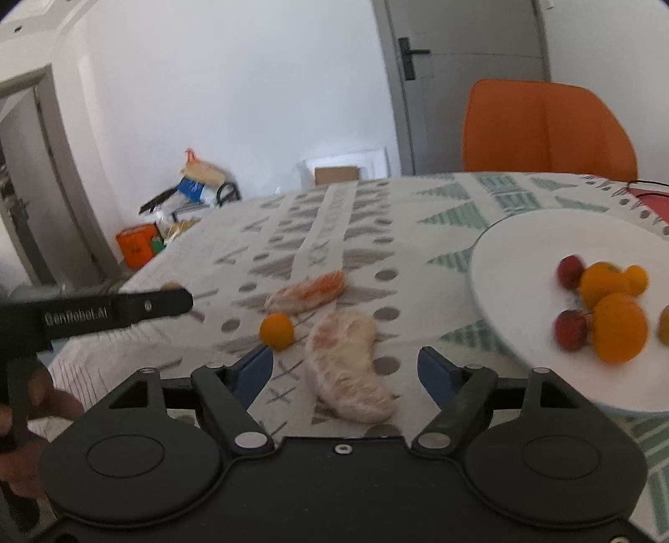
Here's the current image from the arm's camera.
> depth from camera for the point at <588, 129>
20.1in
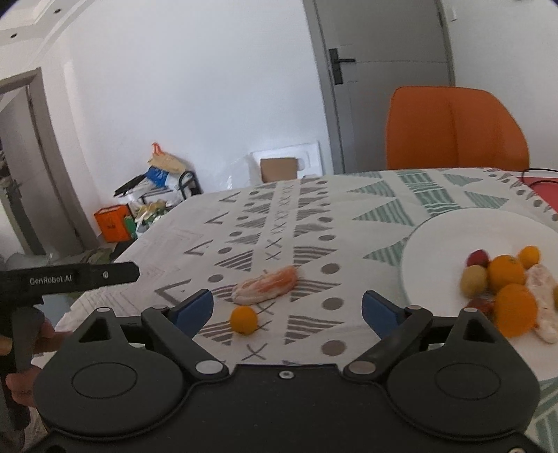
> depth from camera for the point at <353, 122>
58.2in
